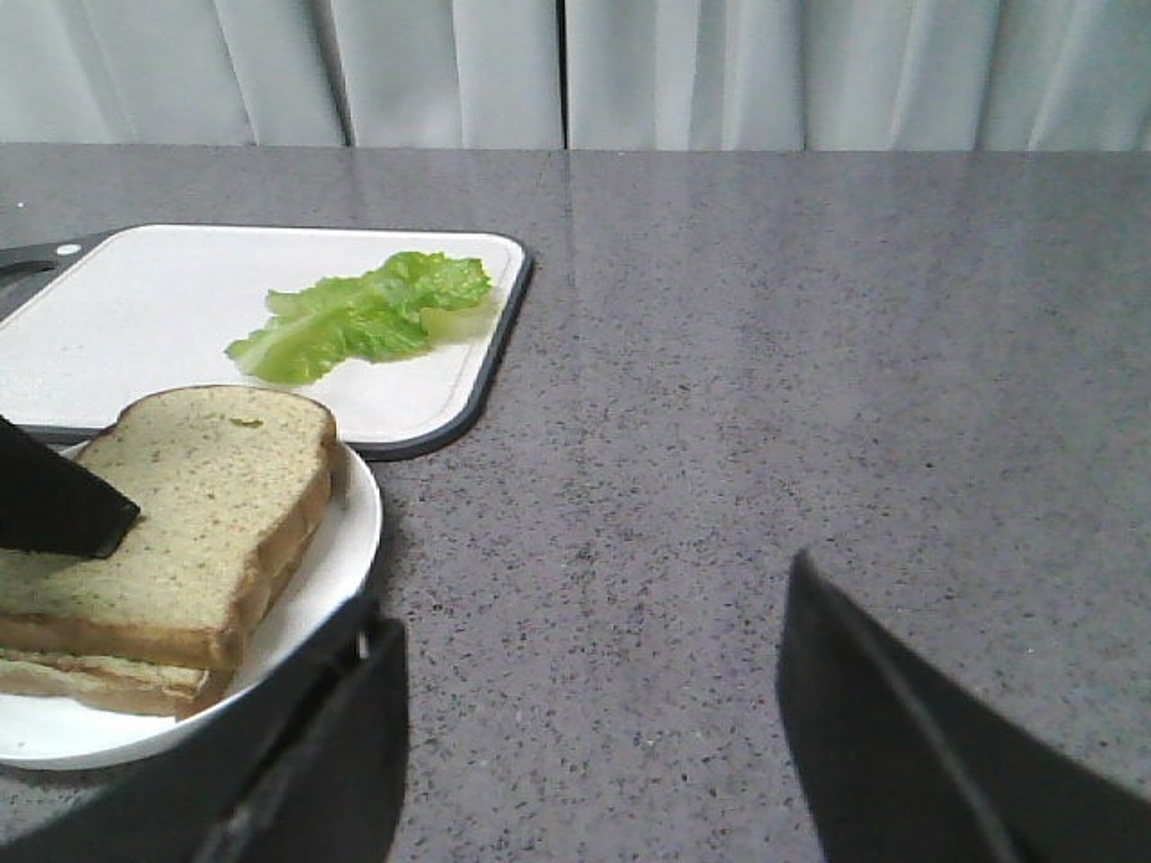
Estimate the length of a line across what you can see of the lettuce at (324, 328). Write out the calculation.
Actual size ~ 15.0 cm
Edges: (229, 357), (487, 279)
Size in pixels = sqrt((487 - 229)**2 + (357 - 279)**2) = 270 px
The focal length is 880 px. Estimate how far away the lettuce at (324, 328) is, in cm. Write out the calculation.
Distance = focal length * actual size / size in pixels = 880 * 15.0 / 270 = 48.9 cm
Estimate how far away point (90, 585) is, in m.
0.316
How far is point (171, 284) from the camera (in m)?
0.578
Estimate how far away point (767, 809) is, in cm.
28.1
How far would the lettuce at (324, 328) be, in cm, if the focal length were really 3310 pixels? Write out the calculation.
Distance = focal length * actual size / size in pixels = 3310 * 15.0 / 270 = 183.9 cm
